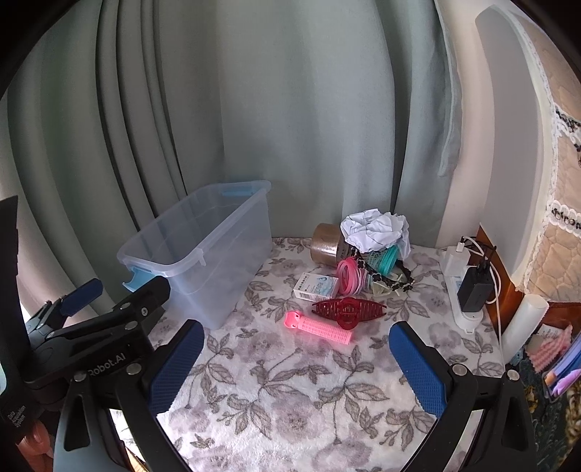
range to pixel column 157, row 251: 41 centimetres
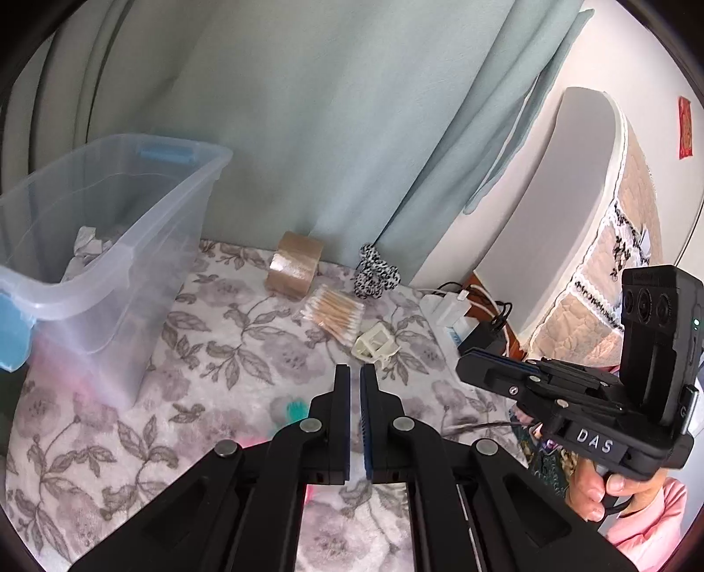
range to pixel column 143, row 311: 18 centimetres
